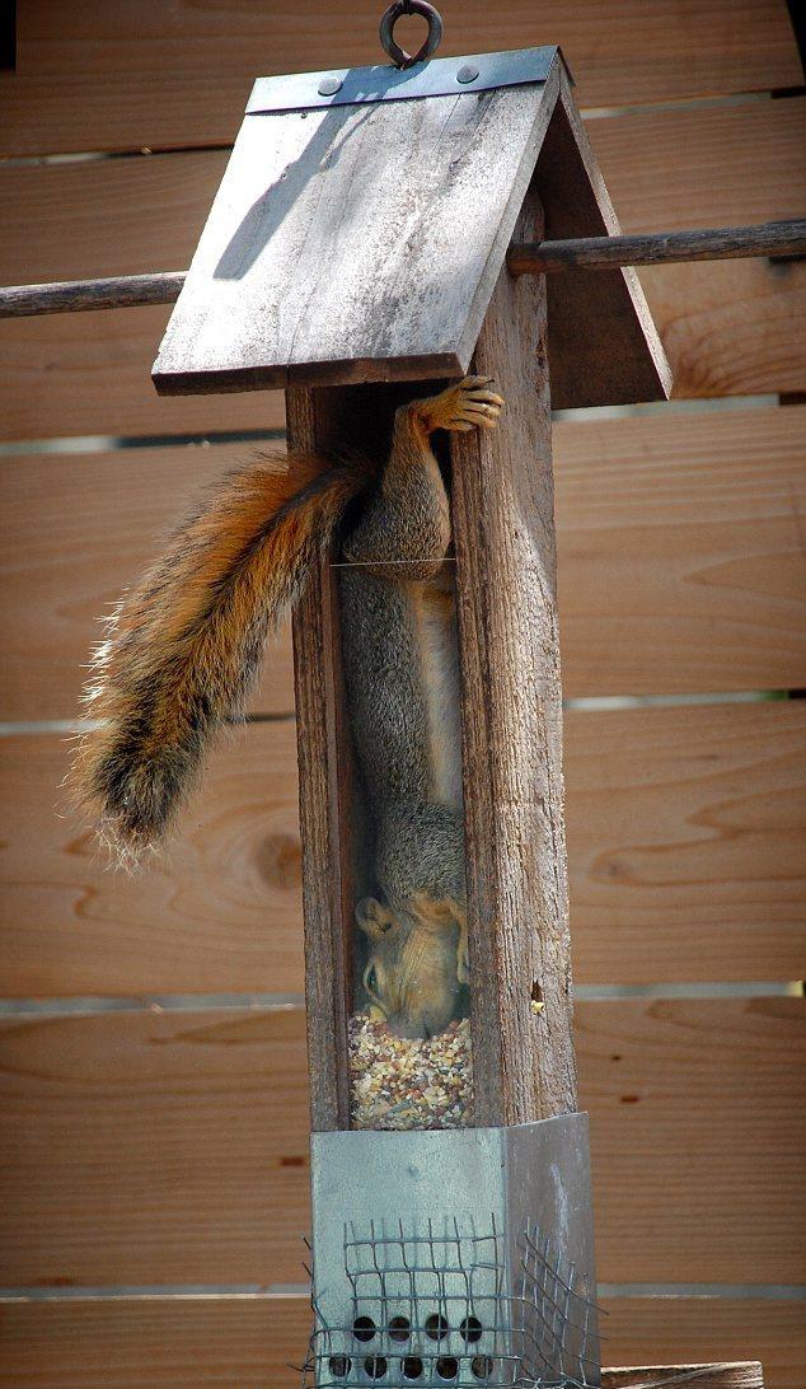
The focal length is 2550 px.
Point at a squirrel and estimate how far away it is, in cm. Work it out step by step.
Pixel: (383, 660)
Edge pixels: (289, 454), (399, 1032)
Size in pixels = √((399 - 289)² + (1032 - 454)²) = 588 px
Actual size ≈ 27.4 cm
Distance = focal length · actual size / size in pixels = 2550 · 27.4 / 588 = 118.8 cm
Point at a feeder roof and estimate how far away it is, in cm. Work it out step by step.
Pixel: (402, 237)
Edge pixels: (195, 257), (610, 211)
Size in pixels = √((610 - 195)² + (257 - 211)²) = 418 px
Actual size ≈ 19.2 cm
Distance = focal length · actual size / size in pixels = 2550 · 19.2 / 418 = 117.1 cm
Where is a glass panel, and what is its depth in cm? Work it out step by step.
Pixel: (408, 779)
Edge pixels: (408, 406), (408, 1122)
Size in pixels = 1122 - 406 = 716 px
Actual size ≈ 33.4 cm
Distance = focal length · actual size / size in pixels = 2550 · 33.4 / 716 = 119.0 cm
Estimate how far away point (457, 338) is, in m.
1.061
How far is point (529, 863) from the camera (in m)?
1.190
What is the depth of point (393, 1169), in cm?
114.5
